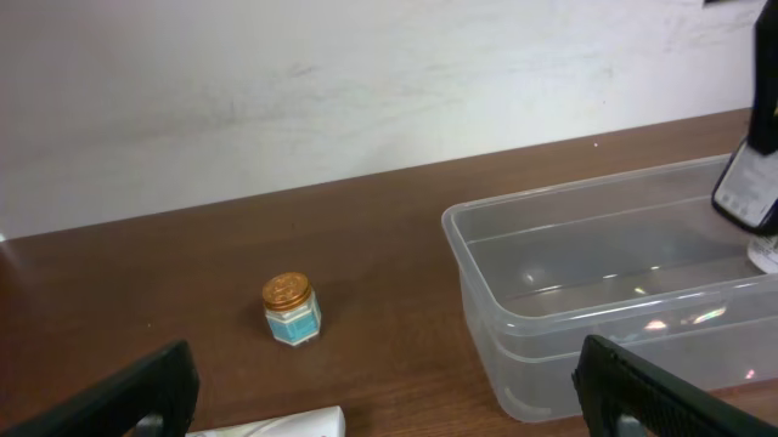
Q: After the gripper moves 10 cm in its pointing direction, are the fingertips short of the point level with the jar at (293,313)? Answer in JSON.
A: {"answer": true}
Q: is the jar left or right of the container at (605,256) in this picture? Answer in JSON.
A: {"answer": "left"}
